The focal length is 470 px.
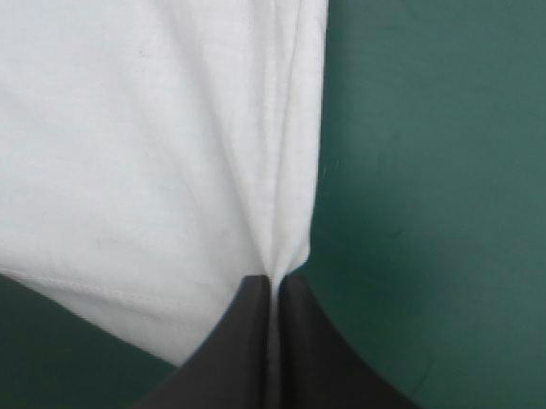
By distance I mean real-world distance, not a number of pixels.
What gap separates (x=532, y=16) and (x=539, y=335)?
145 mm

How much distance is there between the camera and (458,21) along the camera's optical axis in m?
0.220

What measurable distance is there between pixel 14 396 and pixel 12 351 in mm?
23

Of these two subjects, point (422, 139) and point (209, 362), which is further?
point (422, 139)

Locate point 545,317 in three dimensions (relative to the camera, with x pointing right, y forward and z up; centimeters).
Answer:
(12.1, 21.4, -5.0)

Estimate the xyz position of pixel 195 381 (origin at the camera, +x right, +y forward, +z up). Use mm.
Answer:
(-12, 74, -27)

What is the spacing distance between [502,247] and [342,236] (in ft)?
0.236

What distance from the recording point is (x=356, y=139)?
0.228 meters

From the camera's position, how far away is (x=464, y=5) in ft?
0.721

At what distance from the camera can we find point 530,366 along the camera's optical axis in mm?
215

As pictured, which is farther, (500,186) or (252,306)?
(500,186)

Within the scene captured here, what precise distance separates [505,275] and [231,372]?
17.9 centimetres

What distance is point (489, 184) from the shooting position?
8.58 inches

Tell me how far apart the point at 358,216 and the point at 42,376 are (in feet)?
0.597

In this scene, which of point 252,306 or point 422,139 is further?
point 422,139

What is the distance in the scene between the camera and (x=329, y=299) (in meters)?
0.230

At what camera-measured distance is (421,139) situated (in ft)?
0.732

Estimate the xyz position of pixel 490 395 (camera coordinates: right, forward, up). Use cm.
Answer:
(9.8, 21.8, -8.6)

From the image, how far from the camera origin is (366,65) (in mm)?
227

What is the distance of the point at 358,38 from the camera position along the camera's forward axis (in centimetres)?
22.8
